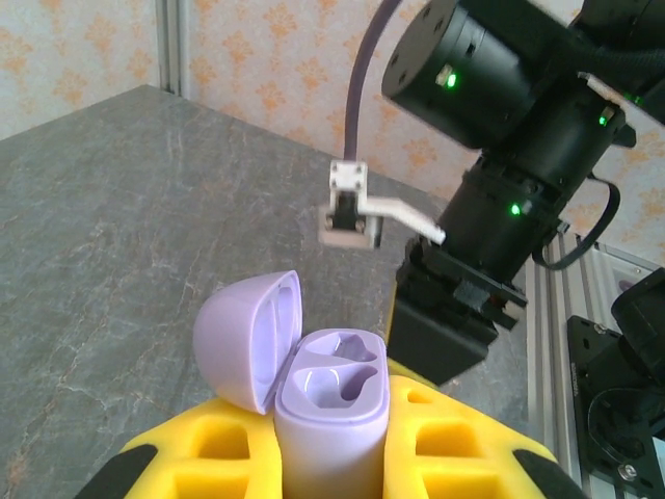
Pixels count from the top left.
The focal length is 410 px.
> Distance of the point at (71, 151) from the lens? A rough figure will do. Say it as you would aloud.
fifty-four centimetres
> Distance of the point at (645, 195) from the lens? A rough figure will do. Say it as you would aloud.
sixty centimetres
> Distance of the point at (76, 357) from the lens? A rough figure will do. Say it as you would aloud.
thirty-four centimetres
